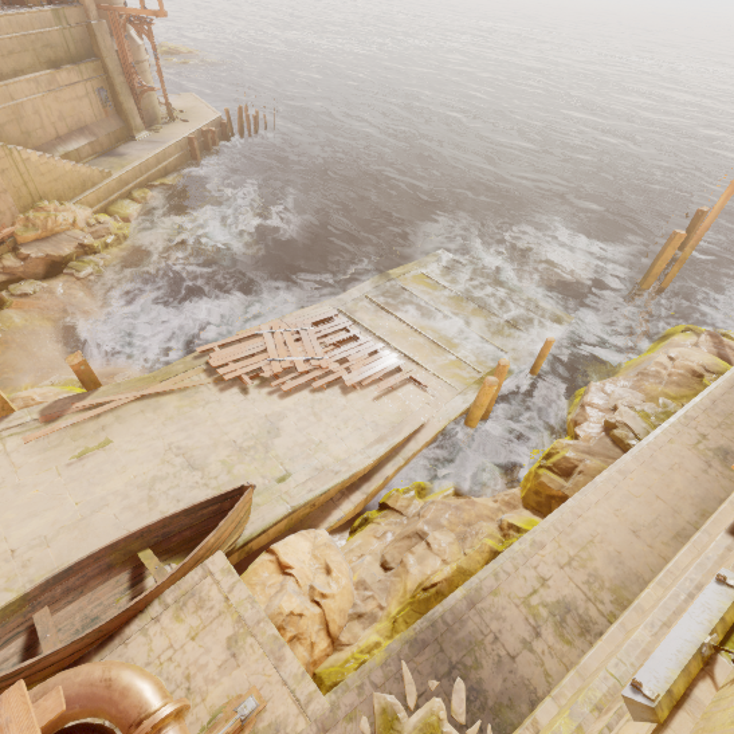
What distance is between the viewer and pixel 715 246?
954 inches

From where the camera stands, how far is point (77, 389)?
12.6 metres

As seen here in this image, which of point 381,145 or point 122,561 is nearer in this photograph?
point 122,561

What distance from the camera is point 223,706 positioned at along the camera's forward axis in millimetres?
5781

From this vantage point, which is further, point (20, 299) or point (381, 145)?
point (381, 145)

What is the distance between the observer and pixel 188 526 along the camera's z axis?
840 centimetres

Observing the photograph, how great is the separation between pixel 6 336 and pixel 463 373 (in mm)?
15171

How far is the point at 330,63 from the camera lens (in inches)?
2153

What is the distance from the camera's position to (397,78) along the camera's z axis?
5080cm

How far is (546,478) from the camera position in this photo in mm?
10562

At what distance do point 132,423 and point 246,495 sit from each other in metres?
4.22

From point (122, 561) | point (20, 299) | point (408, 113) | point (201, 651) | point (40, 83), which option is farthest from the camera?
point (408, 113)

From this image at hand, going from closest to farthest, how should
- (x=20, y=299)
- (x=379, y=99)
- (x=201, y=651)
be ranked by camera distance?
(x=201, y=651) → (x=20, y=299) → (x=379, y=99)

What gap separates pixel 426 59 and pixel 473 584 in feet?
238

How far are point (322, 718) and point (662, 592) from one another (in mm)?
5515

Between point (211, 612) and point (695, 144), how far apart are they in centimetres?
5178

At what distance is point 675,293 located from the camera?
67.2ft

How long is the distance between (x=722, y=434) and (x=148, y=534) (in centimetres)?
1218

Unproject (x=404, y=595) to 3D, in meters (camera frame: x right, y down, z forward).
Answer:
(0.69, 4.17, 8.01)

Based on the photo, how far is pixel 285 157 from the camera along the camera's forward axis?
30.2 metres

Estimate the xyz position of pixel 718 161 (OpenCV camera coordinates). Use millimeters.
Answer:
(29733, -17411, 35267)

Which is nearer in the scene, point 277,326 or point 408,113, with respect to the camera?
point 277,326

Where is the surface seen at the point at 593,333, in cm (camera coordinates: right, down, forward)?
(958, -145, 1792)
